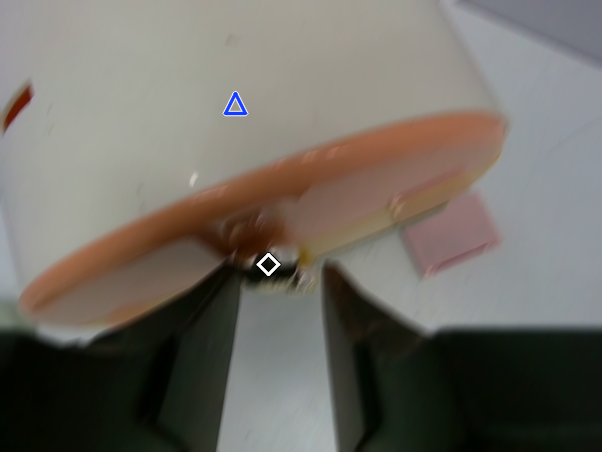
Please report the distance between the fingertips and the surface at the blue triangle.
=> Approx. 2.8 in
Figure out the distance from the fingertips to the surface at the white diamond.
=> Approx. 0.8 in
